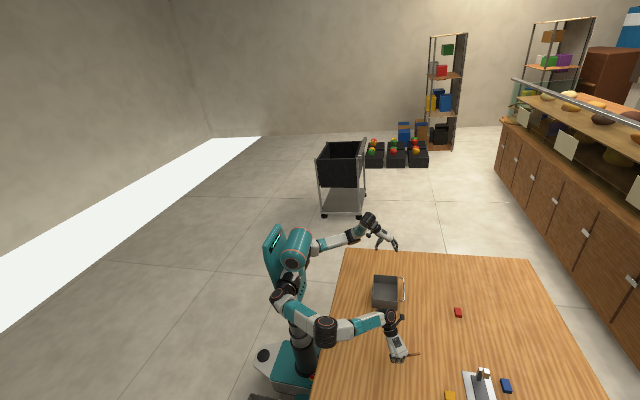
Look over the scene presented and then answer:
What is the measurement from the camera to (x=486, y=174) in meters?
4.71

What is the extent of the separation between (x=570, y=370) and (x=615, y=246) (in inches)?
60.99

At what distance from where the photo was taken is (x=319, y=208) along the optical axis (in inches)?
171.71

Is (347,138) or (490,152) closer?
(490,152)

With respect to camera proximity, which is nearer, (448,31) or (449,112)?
(449,112)

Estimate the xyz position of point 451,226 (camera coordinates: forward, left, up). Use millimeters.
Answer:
(3586, -1724, -347)

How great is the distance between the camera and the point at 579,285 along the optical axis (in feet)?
8.34

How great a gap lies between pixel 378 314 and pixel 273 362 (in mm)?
1268

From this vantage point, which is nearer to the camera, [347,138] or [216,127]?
[347,138]

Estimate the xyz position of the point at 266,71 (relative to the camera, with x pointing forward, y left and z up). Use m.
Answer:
(7.484, 1.464, 3.516)

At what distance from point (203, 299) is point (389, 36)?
667.0cm

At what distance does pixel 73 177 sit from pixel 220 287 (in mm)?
4263

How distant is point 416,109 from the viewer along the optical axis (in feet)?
23.23

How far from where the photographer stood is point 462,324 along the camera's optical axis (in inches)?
58.21

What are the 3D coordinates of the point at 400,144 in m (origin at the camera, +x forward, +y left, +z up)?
(5.840, -1.719, 1.185)

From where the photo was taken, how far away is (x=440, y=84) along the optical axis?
262.68 inches

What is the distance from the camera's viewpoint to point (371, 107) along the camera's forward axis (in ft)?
24.01

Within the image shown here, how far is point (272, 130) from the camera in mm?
8325

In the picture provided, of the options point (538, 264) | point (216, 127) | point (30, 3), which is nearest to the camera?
point (538, 264)

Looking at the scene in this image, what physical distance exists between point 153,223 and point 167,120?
12.617ft

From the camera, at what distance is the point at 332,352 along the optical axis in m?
1.43

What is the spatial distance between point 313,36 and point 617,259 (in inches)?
273.74

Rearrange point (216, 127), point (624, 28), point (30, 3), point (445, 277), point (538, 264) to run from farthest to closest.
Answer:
1. point (216, 127)
2. point (624, 28)
3. point (30, 3)
4. point (538, 264)
5. point (445, 277)
